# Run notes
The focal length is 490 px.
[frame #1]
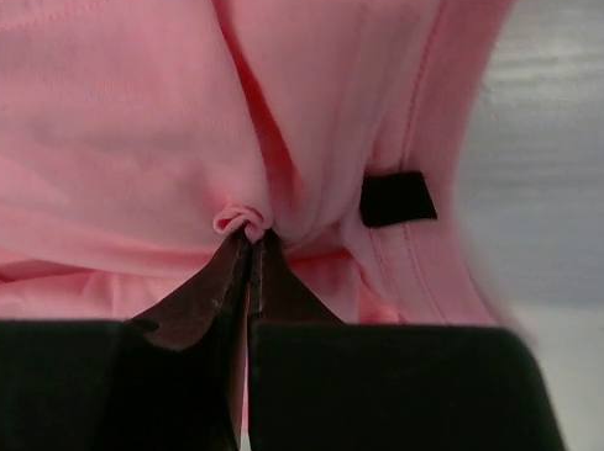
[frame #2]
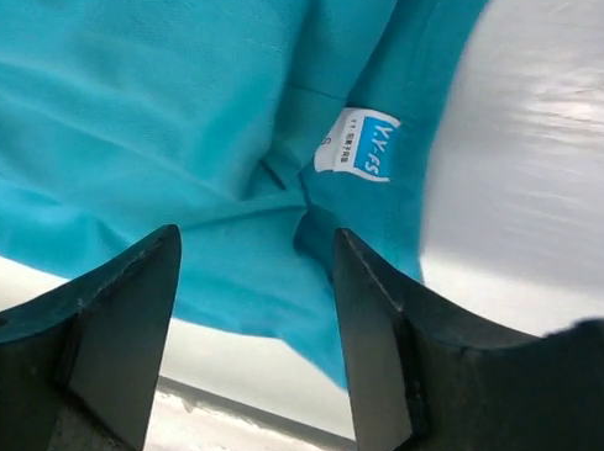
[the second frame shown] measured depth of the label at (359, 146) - 0.168 m
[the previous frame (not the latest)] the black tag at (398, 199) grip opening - 0.019 m
